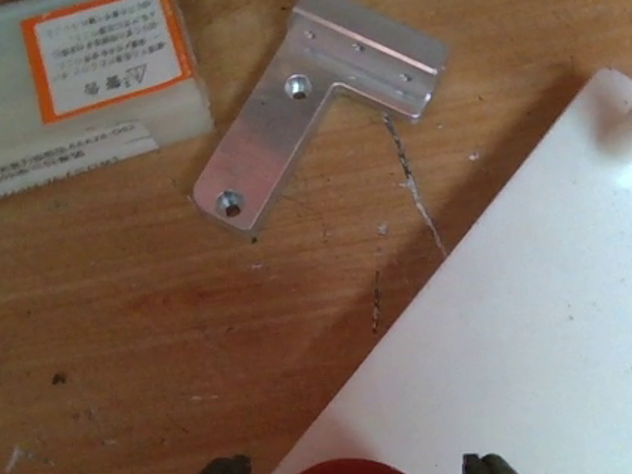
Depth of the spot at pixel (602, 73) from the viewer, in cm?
16.2 cm.
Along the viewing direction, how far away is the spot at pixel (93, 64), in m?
0.166 m.
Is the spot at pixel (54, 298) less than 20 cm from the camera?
Yes.
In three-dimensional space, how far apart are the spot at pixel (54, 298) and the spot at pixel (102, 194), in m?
0.033 m.
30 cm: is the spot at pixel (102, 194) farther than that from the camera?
No.
